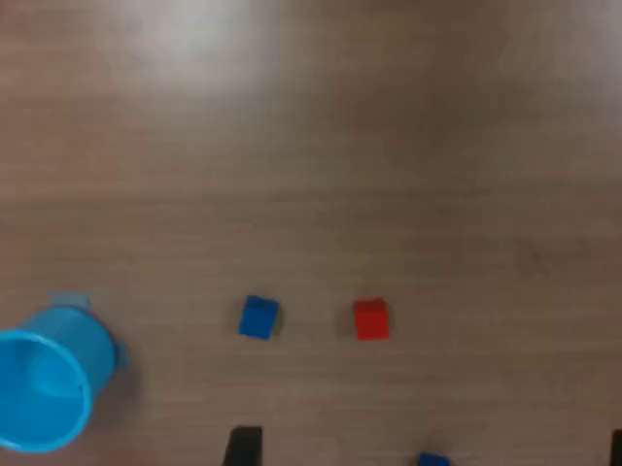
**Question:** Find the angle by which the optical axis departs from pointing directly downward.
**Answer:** ~14 deg

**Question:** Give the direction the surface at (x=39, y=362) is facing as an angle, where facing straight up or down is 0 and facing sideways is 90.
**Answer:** ~3 deg

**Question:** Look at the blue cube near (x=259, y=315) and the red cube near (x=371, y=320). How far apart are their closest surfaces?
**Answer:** ~6.1 centimeters

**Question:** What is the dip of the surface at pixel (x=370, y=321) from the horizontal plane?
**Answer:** ~5 deg

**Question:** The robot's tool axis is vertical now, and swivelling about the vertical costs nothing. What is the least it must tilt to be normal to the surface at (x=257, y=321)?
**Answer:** ~14 deg

